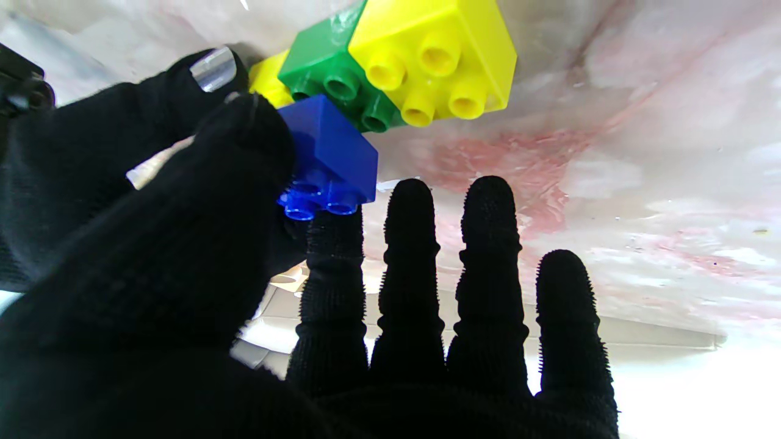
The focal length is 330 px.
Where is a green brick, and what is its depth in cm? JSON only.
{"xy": [321, 71], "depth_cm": 9.9}
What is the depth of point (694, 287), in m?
0.233
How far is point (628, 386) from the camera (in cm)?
37.6
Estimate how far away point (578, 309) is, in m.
0.126
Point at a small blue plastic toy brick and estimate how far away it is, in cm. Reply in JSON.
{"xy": [334, 175], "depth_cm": 10.2}
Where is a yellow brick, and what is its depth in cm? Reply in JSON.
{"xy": [432, 49], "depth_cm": 7.4}
